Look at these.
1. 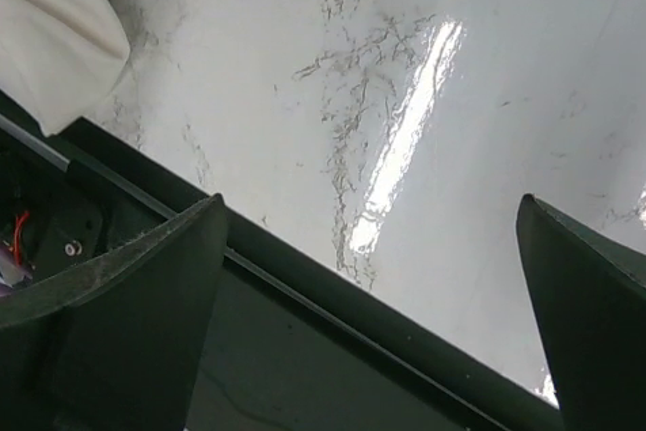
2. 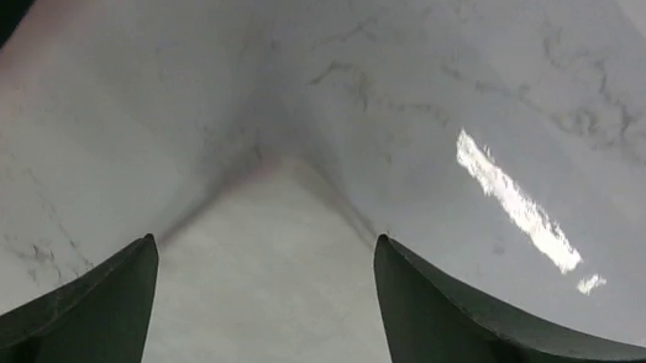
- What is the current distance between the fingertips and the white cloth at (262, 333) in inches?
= 2.3
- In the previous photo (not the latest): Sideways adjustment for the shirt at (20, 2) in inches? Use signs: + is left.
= 8.3
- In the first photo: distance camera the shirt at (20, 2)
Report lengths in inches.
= 12.5
